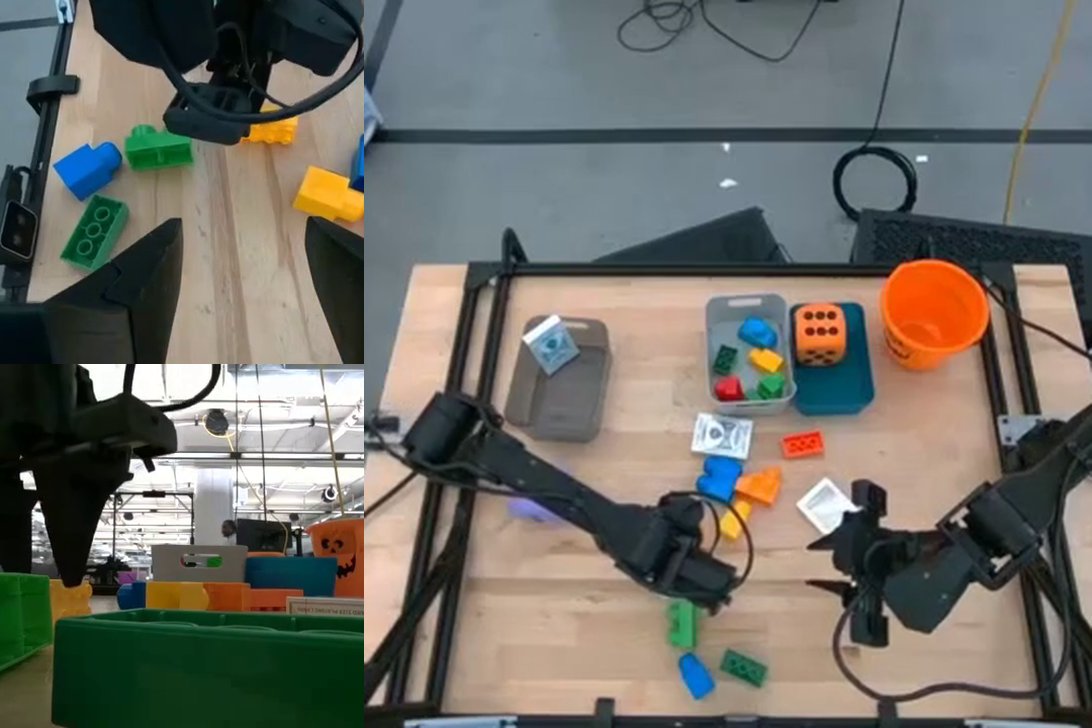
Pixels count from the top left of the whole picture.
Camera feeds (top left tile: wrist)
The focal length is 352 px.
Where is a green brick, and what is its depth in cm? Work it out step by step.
Location: (159, 146)
Opposite edges: (125, 148), (191, 148)
Span in the image = 191 − 125 = 66 px
Actual span ≈ 6.3 cm
Depth = focal length × actual span ÷ span in the image = 352 × 6.3 ÷ 66 = 33.6 cm
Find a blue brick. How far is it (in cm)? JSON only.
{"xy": [87, 168], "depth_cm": 32.5}
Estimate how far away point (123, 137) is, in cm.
37.8
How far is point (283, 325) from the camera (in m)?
0.277
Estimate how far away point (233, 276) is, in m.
0.298
